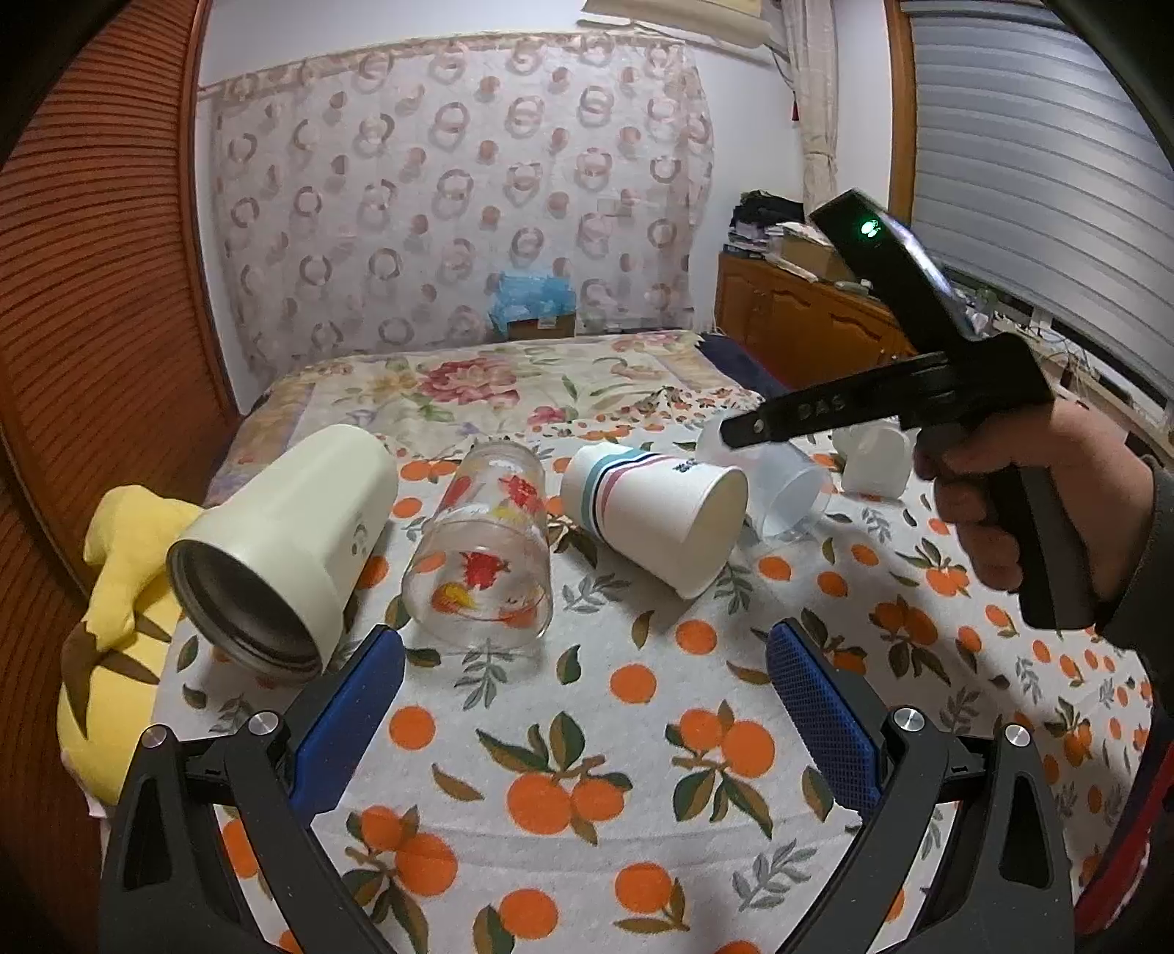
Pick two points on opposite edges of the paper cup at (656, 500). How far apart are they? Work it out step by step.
Actual span: about 5.6 cm
Edges: (620, 553), (684, 459)
Apparent span = sqrt((684 - 620)^2 + (553 - 459)^2) = 114 px
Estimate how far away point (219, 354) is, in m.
0.872
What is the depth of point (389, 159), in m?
1.361
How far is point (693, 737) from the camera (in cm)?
17.0
